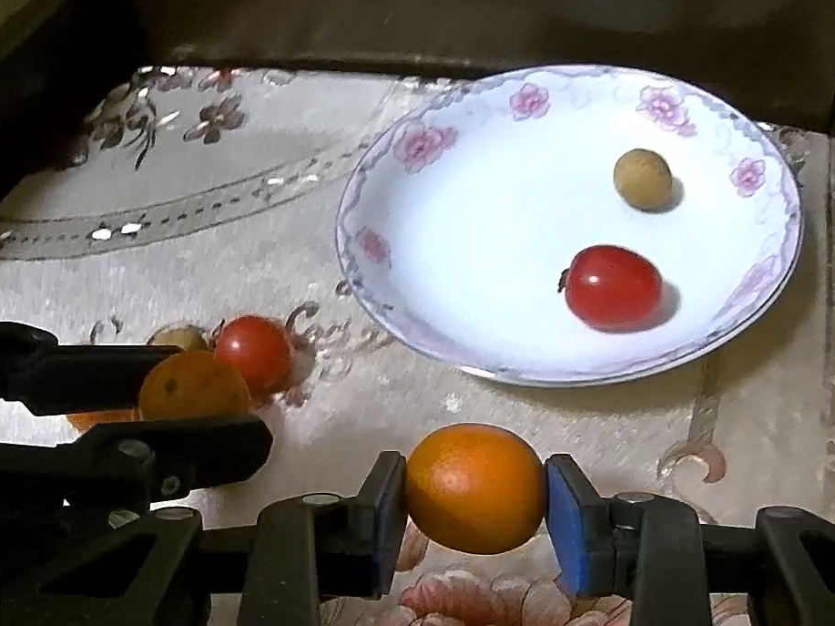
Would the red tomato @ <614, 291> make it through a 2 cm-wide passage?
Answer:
no
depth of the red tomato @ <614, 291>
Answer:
roughly 22.7 cm
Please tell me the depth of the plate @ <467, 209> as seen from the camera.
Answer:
roughly 29.1 cm
